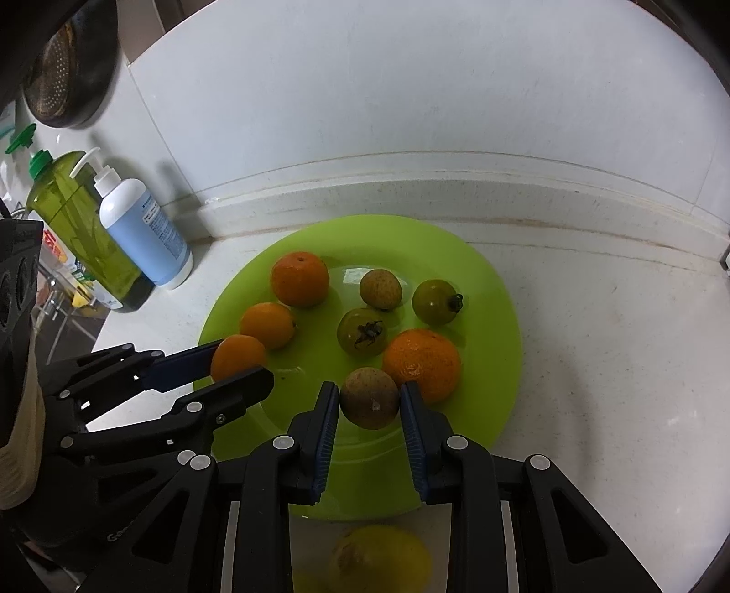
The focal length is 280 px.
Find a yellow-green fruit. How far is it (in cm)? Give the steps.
Position in the image: (381, 291)
Edge pixels: (360, 284), (402, 294)
Size in the image = √((402 - 360)² + (294 - 284)²) = 43 px
Real size ≈ 2.8 cm
Depth = focal length · real size / size in the image = 280 · 2.8 / 43 = 18.2 cm
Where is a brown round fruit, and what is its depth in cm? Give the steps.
Position in the image: (368, 394)
Edge pixels: (356, 425), (383, 371)
Size in the image = √((383 - 356)² + (425 - 371)²) = 60 px
Real size ≈ 2.7 cm
Depth = focal length · real size / size in the image = 280 · 2.7 / 60 = 12.6 cm
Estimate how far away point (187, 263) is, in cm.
26.4
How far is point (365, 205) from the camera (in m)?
0.244
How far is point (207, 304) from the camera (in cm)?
24.0
